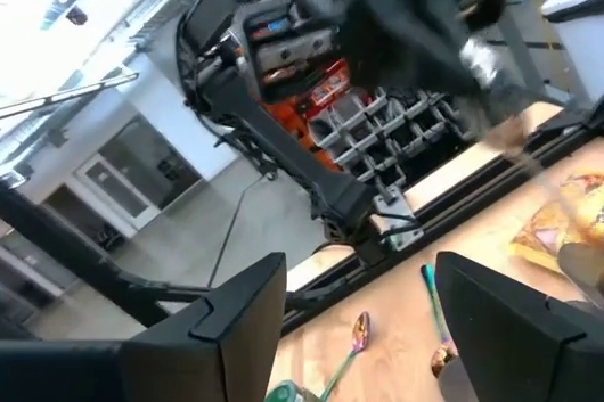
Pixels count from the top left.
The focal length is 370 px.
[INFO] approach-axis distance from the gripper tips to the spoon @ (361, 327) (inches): 13
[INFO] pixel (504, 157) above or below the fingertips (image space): above
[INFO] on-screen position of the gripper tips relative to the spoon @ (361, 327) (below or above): above
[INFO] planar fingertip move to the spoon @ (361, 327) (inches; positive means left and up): [-2, -12]
